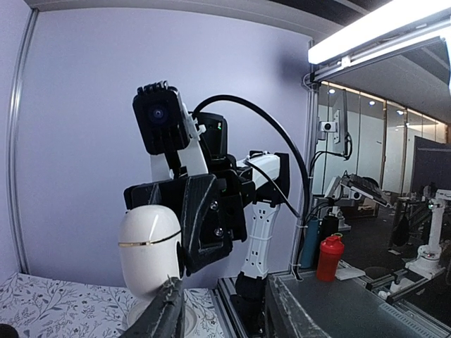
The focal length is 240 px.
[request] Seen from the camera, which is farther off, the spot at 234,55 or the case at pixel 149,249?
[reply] The spot at 234,55
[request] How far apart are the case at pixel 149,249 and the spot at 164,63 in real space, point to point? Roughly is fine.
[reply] 71 cm
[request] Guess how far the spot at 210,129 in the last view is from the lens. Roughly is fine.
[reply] 26 cm
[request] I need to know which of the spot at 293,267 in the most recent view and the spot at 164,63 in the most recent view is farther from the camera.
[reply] The spot at 293,267 in the most recent view
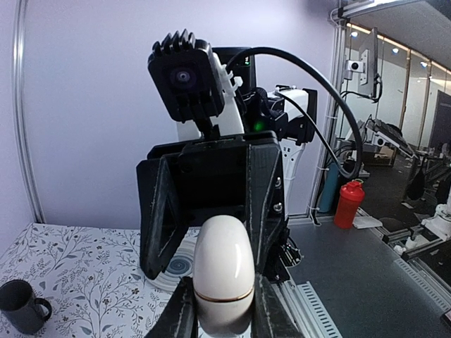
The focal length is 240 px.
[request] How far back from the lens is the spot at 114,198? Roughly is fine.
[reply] 73 cm
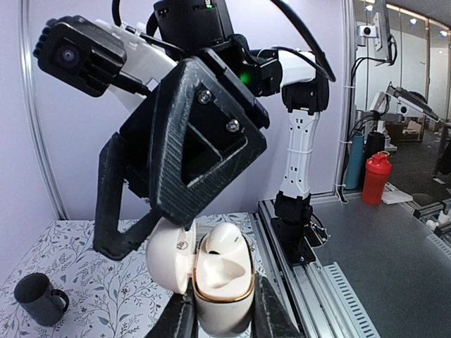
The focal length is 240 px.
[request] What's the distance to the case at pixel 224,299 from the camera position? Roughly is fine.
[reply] 7 cm
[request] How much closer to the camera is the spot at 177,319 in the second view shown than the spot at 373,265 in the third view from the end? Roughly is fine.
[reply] 216 cm
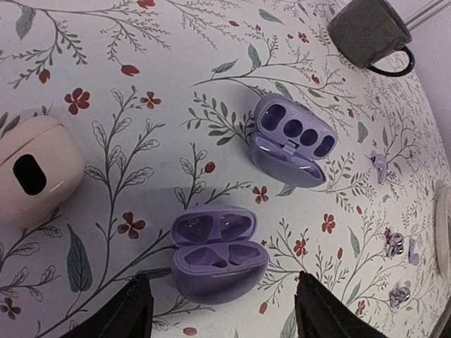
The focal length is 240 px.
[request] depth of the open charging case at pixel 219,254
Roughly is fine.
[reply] 11 cm
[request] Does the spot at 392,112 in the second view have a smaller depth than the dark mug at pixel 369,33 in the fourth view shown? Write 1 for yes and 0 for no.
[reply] 0
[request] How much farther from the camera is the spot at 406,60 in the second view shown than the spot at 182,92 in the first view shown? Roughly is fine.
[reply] 274 cm
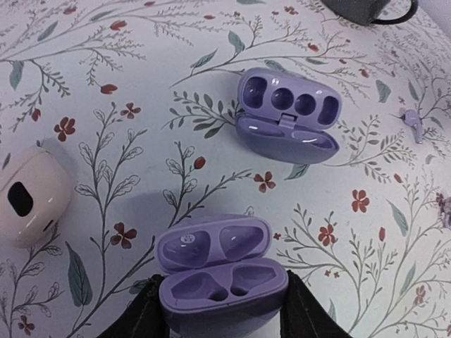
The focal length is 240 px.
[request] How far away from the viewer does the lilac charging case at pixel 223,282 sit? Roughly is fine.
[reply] 8 cm
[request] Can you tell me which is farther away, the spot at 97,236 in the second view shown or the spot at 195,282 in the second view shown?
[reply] The spot at 97,236 in the second view shown
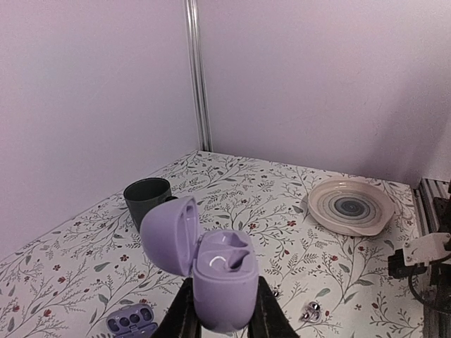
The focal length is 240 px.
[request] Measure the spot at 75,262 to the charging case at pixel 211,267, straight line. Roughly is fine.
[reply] 43 cm
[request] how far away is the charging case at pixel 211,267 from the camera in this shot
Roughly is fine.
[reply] 7 cm
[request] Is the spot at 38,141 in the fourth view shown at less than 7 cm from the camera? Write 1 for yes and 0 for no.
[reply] 0
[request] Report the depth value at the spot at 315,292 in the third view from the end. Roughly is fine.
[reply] 8 cm
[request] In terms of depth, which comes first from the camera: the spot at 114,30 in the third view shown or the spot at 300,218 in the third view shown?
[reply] The spot at 114,30 in the third view shown
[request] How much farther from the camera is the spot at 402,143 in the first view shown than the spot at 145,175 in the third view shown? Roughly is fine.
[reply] 384 cm
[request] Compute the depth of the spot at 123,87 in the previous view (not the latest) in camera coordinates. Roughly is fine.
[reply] 15 cm
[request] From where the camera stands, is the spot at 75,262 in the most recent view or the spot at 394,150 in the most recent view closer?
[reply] The spot at 75,262 in the most recent view
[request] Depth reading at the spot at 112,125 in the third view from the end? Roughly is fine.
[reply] 13 cm
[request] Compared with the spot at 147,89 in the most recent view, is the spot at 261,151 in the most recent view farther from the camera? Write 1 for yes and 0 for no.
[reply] 1
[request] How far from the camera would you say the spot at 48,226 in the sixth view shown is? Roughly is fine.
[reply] 45 cm
